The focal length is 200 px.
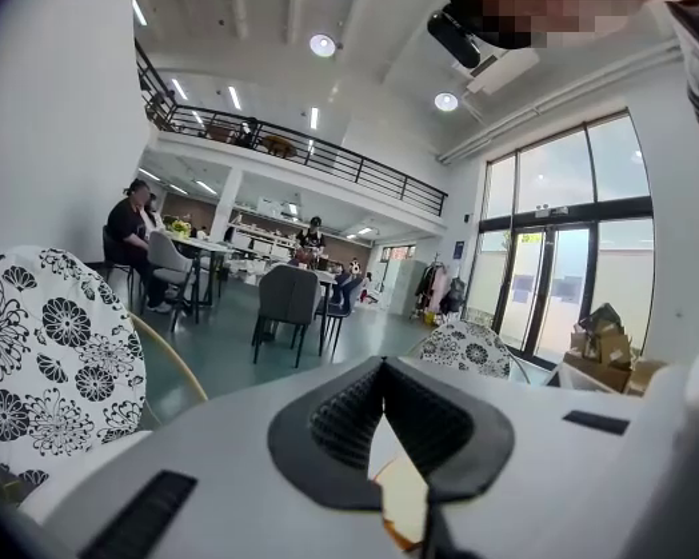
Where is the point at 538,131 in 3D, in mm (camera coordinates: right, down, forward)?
(3635, -2872, 2294)

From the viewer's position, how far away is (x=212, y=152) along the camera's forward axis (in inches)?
139.79

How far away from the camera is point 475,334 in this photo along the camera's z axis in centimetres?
79.9

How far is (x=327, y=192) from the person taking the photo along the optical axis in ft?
13.995

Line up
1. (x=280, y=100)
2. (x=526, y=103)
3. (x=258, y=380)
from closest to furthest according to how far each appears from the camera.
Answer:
(x=258, y=380), (x=526, y=103), (x=280, y=100)

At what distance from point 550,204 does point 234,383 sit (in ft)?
16.054

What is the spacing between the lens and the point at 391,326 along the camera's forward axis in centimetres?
385.5

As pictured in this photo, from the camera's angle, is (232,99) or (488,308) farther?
(232,99)

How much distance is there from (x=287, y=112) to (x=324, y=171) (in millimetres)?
3642

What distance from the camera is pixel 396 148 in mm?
4769

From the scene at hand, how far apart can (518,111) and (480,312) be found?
4354mm

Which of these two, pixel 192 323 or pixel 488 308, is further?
pixel 488 308

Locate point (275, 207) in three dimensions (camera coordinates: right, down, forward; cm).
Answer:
(-161.7, -151.6, 409.6)

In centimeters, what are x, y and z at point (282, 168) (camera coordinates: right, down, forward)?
(-151.7, -236.5, 395.0)

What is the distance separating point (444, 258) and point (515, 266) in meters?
1.886

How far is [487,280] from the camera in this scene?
12.312 feet

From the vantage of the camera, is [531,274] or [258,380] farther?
[531,274]

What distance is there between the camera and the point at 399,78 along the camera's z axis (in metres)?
3.499

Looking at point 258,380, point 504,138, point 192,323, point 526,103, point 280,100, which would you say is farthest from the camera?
point 280,100

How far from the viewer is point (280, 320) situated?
1.438 meters

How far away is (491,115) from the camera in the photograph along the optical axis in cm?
311.2

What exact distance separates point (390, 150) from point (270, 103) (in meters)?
4.363

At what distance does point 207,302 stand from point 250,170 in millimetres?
3052
